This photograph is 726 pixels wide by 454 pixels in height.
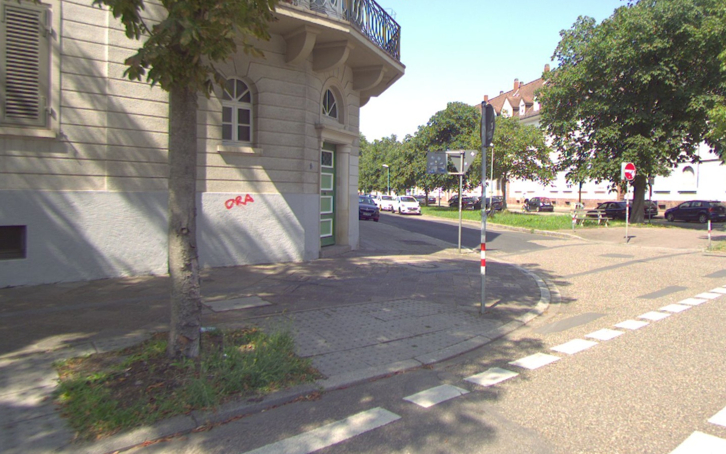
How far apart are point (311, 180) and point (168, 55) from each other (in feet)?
21.1

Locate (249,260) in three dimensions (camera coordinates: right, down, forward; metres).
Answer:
(-2.10, 0.58, 9.41)

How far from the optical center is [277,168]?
969 cm

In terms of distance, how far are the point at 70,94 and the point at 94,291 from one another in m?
2.77

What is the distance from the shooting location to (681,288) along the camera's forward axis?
27.4ft

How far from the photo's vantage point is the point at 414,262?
1063cm

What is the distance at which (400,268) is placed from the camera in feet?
32.4

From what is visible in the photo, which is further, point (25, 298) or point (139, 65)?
point (25, 298)

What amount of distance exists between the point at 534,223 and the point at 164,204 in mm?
19548

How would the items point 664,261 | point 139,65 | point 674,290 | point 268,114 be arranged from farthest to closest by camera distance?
point 664,261, point 268,114, point 674,290, point 139,65

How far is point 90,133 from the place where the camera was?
750 centimetres

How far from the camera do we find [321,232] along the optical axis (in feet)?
35.0

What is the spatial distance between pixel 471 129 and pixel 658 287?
3469 cm

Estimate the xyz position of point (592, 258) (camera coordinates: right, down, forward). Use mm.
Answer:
(5787, 772, 12458)

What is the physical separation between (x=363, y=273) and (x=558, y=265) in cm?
511

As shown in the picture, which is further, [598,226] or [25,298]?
[598,226]

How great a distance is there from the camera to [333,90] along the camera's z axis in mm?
11468

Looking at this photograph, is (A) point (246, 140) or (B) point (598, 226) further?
(B) point (598, 226)

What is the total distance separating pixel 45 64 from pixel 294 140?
421 cm

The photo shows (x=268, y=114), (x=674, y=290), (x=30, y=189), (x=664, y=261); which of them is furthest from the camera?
(x=664, y=261)

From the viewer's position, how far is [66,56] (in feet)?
23.8

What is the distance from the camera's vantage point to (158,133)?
8.07 meters

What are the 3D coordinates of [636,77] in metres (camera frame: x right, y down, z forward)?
(12.81, -6.75, 22.67)
